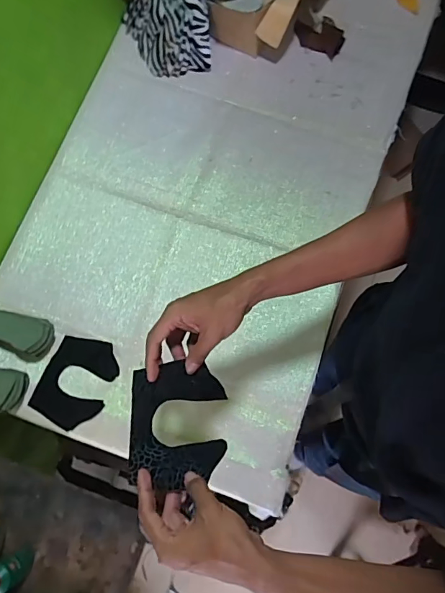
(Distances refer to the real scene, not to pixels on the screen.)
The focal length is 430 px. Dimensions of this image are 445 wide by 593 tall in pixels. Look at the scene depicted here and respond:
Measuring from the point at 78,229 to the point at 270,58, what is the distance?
1.705 ft

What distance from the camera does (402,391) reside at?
0.367 m

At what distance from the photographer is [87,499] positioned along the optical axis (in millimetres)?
756

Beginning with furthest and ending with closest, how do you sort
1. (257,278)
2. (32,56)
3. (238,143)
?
(238,143) → (32,56) → (257,278)

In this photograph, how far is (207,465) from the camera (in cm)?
49.9

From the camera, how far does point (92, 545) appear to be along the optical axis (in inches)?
28.60

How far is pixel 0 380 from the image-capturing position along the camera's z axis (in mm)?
732

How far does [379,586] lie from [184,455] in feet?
0.768

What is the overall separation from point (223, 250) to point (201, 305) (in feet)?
1.129

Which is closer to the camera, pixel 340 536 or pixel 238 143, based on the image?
pixel 238 143

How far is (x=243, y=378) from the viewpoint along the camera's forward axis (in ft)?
2.500

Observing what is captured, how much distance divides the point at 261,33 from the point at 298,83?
118 mm

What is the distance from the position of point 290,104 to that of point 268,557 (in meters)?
0.784

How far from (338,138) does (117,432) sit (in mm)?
688

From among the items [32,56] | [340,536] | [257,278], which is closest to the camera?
[257,278]

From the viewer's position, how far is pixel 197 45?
2.730 feet

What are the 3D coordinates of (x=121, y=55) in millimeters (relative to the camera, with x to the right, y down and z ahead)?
(-206, -497, 903)

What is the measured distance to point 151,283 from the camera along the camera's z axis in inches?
31.75

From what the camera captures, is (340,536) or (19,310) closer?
(19,310)

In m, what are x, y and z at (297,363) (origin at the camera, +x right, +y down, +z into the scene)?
(0.136, 0.118, 0.764)

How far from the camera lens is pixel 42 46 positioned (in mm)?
749

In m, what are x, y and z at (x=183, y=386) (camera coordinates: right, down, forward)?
(-0.045, 0.107, 0.522)

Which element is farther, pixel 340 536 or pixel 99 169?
pixel 340 536
